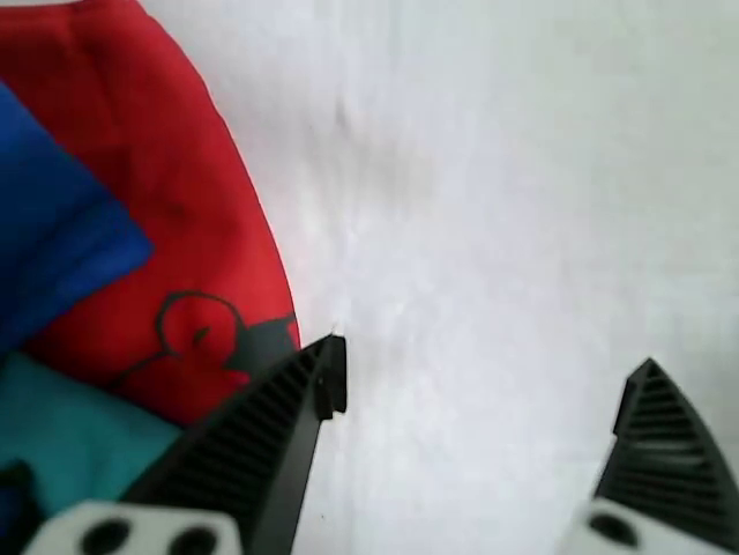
<question>Is it the blue shirt at pixel (58, 243) or the surface at (412, 524) that's farther from the camera?</question>
<answer>surface at (412, 524)</answer>
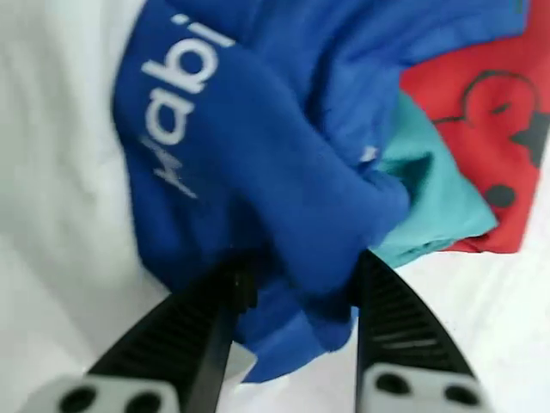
<question>Is it the surface at (437, 172) or the surface at (535, 285) that's farther from the camera?</question>
<answer>surface at (535, 285)</answer>
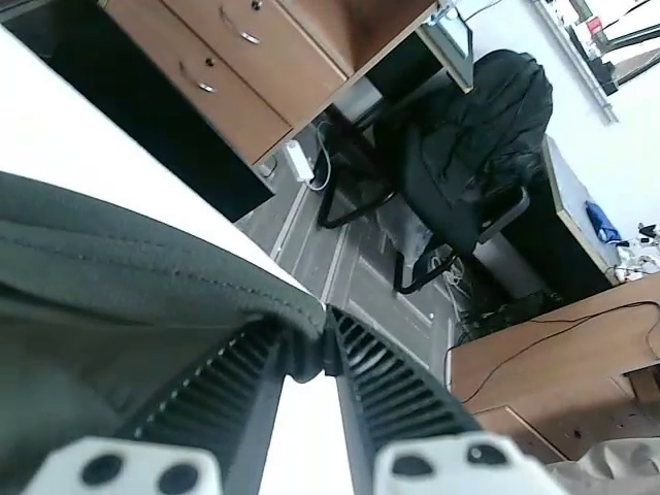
<question>Is it the surface at (396, 242) or the surface at (490, 256) that's farther from the camera?</question>
<answer>surface at (490, 256)</answer>
